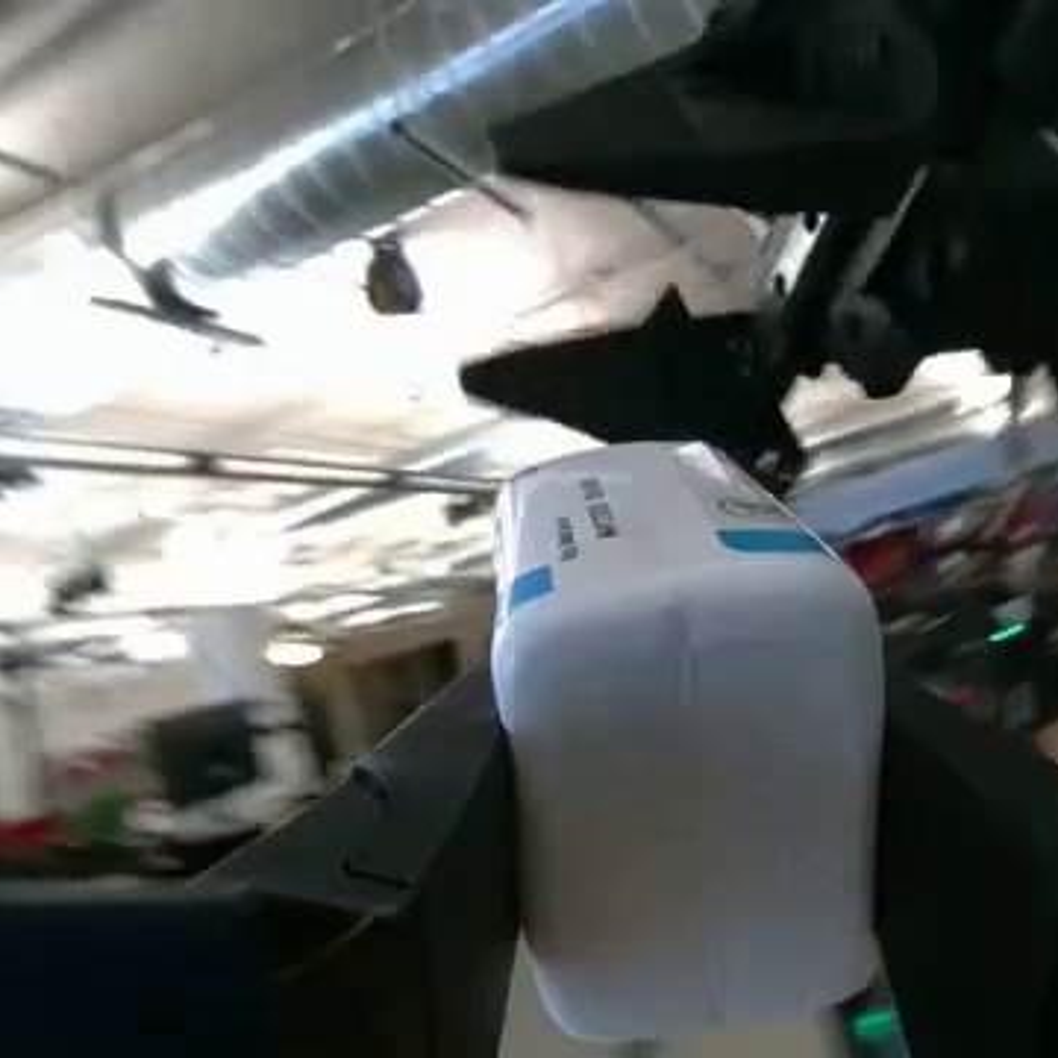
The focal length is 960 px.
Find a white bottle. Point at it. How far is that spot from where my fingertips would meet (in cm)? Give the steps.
Where the fingertips would meet: pixel (702, 703), depth ≈ 11.0 cm
White bottle: pixel (689, 645), depth ≈ 8.4 cm
Ahead = object depth - fingertip depth = 8.4 - 11.0 = -2.6 cm
Right of the fingertips ≈ -0.4 cm
Down from the fingertips ≈ -1.0 cm
Distance = sqrt(ahead^2 + right^2 + down^2) = sqrt((-2.6)^2 + (-0.4)^2 + (-1.0)^2) = 2.8 cm
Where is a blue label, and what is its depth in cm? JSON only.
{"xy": [762, 542], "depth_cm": 9.2}
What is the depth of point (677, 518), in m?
0.101
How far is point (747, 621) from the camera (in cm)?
8.4
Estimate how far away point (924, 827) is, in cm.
8.5
